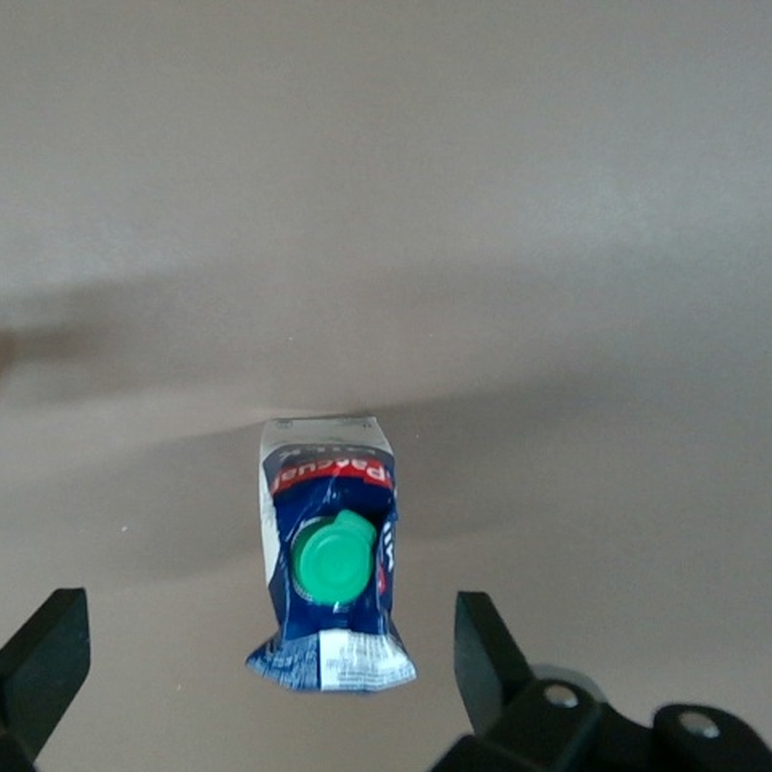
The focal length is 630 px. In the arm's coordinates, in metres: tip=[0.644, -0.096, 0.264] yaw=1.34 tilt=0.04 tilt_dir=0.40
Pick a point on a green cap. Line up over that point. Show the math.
Green cap: pixel (332, 550)
Going straight down, the gripper lands at: (280, 529)
Error right in the image ~ 0.020 m
Error up in the image ~ -0.006 m
Image right, in the arm's axes = (cos(yaw), sin(yaw)) = (cos(1.34), sin(1.34)) = (0.229, 0.973)
Image up, in the arm's axes = (-sin(yaw), cos(yaw)) = (-0.973, 0.229)
Move = error right * image right + error up * image up = 0.020 * (0.229, 0.973) + (-0.006) * (-0.973, 0.229) = (0.010, 0.018) m
New position = tip + move = (0.644, -0.096) + (0.010, 0.018) = (0.654, -0.078) m
Distance to move = sqrt(0.010**2 + 0.018**2) = 0.021 m
Lined up before the move (within 0.02 m)? 0.021 >= 0.02, so no
